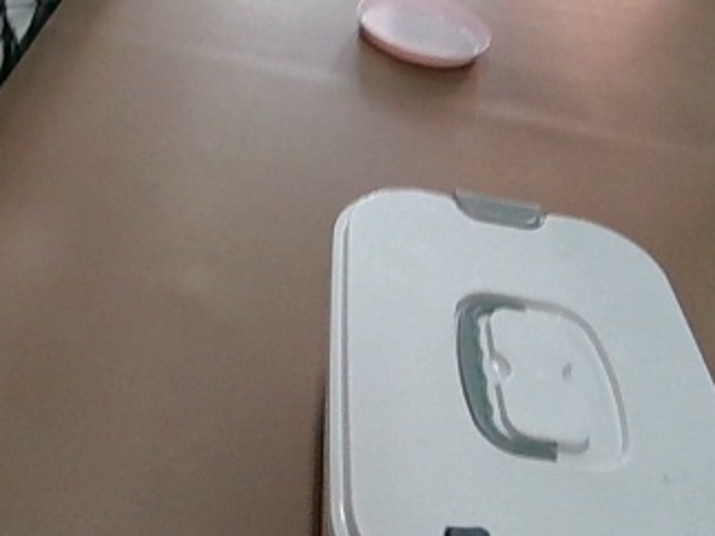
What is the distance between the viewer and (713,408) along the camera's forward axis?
538mm

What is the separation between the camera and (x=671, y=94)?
1.234 m

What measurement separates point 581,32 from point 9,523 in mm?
1107

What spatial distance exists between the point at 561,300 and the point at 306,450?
0.684ft

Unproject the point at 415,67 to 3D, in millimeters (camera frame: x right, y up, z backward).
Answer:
(72, 261, -1120)

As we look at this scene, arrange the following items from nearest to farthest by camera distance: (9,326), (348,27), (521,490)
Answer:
(521,490) < (9,326) < (348,27)

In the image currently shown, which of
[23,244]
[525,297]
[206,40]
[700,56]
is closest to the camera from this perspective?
[525,297]

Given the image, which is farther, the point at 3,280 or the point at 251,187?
the point at 251,187

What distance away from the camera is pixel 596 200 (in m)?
0.978

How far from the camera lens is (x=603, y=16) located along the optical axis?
140.0 cm

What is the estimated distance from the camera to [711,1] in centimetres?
156.3

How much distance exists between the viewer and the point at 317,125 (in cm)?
95.9

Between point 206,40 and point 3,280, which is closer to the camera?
point 3,280

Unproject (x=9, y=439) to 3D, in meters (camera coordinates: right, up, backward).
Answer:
(-0.239, -0.119, -0.572)

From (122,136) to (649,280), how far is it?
1.718 ft

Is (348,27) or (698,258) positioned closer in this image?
(698,258)

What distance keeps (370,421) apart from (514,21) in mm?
984

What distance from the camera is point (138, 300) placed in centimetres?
69.5

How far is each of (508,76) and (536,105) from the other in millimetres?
70

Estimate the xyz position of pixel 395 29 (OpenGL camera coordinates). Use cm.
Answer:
(4.7, 31.4, -113.0)

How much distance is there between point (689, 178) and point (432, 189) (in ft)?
1.137

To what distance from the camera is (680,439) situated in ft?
1.674

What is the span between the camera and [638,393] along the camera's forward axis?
0.530 meters
